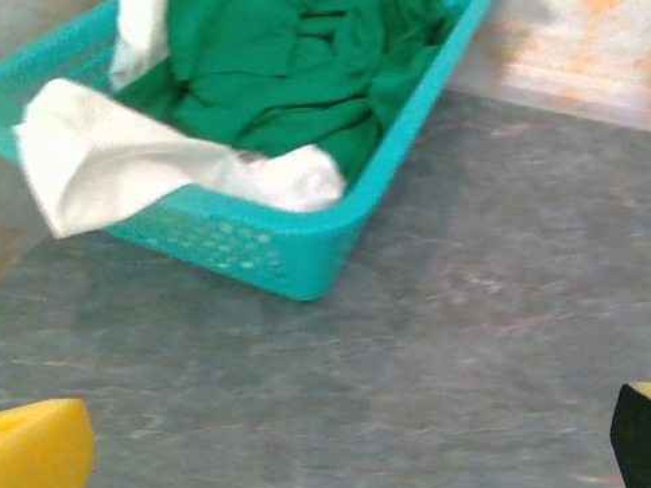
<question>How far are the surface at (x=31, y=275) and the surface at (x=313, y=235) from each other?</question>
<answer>Approximately 22.6 centimeters.</answer>
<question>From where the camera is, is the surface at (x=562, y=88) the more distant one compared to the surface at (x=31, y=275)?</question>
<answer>Yes.</answer>
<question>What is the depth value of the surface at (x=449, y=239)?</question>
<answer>Approximately 35.6 centimeters.</answer>
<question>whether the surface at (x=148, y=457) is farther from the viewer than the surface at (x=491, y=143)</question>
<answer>No.</answer>
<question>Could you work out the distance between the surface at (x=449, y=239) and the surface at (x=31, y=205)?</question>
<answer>Approximately 31.8 centimeters.</answer>
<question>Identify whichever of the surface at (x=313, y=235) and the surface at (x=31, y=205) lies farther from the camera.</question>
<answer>The surface at (x=31, y=205).</answer>
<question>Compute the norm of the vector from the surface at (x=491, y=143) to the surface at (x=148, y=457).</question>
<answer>Approximately 33.2 centimeters.</answer>
